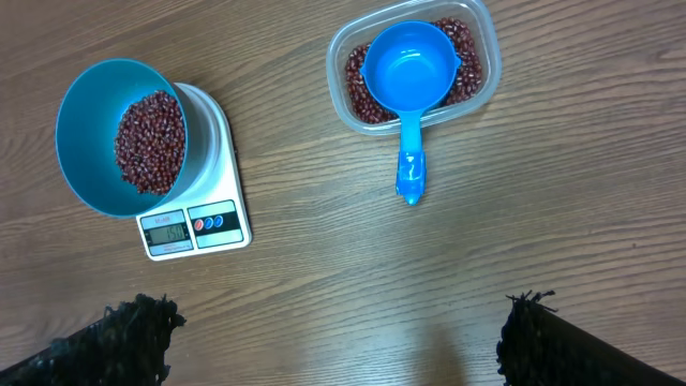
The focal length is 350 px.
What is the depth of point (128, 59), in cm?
35.6
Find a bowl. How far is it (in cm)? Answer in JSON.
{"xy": [80, 107], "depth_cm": 39.3}
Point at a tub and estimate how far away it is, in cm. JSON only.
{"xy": [336, 77], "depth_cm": 34.7}
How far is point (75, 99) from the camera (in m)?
0.384
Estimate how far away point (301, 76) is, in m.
0.426
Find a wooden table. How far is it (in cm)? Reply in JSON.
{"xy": [354, 300], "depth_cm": 42.5}
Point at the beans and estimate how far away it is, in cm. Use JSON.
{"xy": [150, 139], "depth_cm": 40.7}
